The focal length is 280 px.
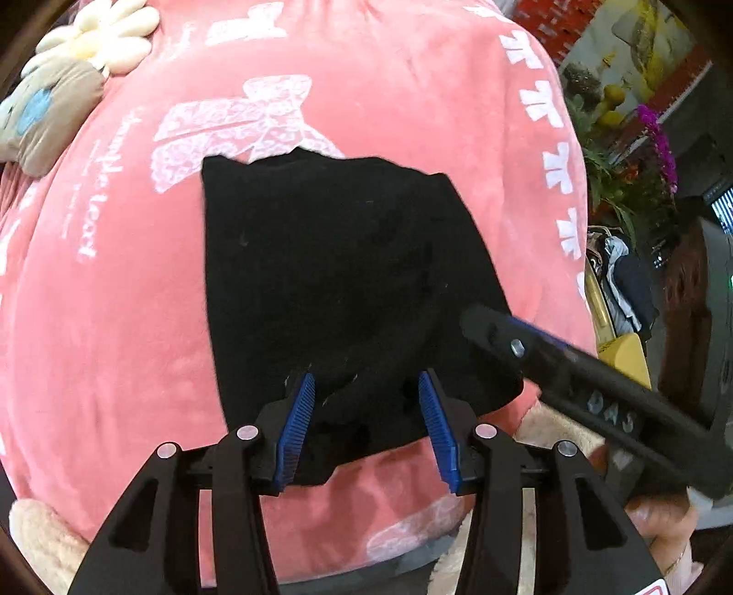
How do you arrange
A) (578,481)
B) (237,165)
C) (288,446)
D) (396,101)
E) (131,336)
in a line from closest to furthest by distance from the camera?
(578,481) < (288,446) < (131,336) < (237,165) < (396,101)

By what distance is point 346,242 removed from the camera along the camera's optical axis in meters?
0.208

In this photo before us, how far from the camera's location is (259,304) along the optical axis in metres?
0.188

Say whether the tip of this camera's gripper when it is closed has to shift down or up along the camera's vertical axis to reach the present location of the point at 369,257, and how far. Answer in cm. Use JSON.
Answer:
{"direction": "up", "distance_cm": 7.0}

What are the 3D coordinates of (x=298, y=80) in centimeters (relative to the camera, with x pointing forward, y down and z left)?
(31.8, -34.0, 10.3)

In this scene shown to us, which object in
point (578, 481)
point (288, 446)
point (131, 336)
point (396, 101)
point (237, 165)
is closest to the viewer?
point (578, 481)

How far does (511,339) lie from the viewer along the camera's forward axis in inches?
5.05

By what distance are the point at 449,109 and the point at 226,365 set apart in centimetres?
50.6

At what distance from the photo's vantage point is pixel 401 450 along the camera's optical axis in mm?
213

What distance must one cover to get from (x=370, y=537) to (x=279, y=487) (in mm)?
191

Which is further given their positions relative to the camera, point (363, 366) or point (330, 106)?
point (330, 106)

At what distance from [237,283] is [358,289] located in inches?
3.50

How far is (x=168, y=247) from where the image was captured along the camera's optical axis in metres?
0.192

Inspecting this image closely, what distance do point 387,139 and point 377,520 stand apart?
0.406 metres

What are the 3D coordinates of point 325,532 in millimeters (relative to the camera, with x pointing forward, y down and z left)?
(168, 179, 33)

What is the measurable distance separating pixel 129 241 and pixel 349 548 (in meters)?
0.327

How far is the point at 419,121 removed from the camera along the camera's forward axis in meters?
0.357

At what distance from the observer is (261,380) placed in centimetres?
17.5

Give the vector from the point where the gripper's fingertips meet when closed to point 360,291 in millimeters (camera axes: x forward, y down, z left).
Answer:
(75, -45, 4)

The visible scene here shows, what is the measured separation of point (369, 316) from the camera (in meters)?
0.204

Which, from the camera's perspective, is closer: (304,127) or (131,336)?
(131,336)

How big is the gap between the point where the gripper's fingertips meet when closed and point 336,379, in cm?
5.9

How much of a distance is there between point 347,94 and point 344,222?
0.914 ft

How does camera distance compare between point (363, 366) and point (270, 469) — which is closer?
point (270, 469)

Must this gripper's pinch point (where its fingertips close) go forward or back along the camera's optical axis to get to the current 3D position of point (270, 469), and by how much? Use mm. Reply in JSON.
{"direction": "back", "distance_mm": 67}

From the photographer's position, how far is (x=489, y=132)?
40.1 cm

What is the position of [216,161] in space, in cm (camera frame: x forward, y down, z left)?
(21.8, -13.8, 14.4)
